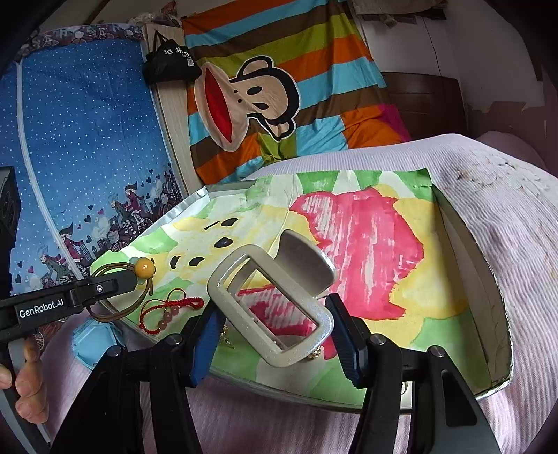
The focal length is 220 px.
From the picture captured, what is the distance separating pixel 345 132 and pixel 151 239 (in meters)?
1.091

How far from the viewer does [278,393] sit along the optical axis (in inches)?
4.00

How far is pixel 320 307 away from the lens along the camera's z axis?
0.092 metres

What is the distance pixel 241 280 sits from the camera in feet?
0.341

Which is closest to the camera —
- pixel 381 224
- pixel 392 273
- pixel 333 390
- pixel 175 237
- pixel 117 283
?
pixel 333 390

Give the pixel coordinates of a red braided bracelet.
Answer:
(167, 310)

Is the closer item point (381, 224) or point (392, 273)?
point (392, 273)

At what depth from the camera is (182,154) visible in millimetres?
1160

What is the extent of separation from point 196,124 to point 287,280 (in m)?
1.413

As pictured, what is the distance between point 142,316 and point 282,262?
15.1 cm

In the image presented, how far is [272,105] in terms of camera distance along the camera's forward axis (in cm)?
115.9

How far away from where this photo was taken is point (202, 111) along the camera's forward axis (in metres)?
1.131

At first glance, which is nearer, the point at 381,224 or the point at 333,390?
the point at 333,390

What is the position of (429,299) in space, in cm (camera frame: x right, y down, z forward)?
(11.5, 4.2, 12.6)

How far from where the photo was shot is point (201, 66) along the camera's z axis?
100.9cm

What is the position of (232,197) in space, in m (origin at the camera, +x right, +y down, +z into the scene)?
(-0.068, -0.073, 0.329)

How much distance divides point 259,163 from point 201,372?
1.180 m

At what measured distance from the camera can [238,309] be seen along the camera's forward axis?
94 mm
